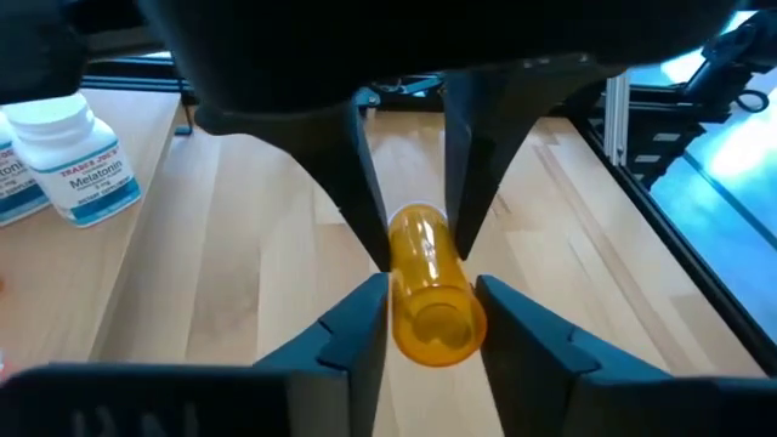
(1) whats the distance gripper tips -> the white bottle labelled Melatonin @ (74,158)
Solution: approx 26.0 centimetres
